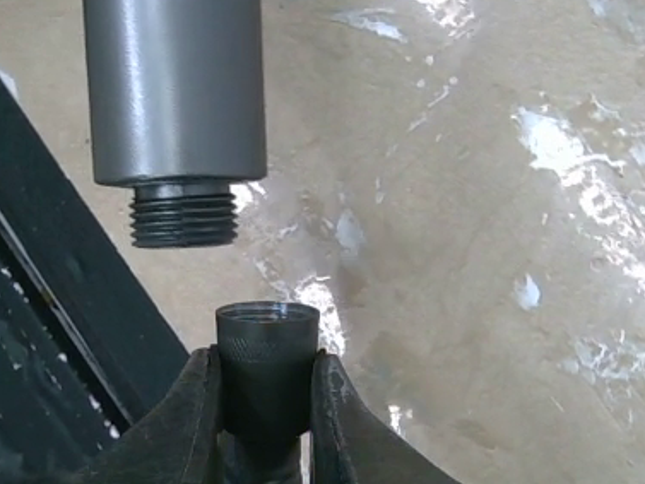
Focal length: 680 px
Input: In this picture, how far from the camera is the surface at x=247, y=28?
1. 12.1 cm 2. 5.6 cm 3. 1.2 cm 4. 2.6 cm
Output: 1
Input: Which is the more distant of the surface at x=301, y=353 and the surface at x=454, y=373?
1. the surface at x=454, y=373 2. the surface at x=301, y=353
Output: 1
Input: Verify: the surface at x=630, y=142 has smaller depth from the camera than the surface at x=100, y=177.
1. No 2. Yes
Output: 1
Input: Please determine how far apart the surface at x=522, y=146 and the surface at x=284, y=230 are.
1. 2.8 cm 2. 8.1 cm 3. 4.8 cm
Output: 2
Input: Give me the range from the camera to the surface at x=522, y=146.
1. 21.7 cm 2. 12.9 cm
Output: 1
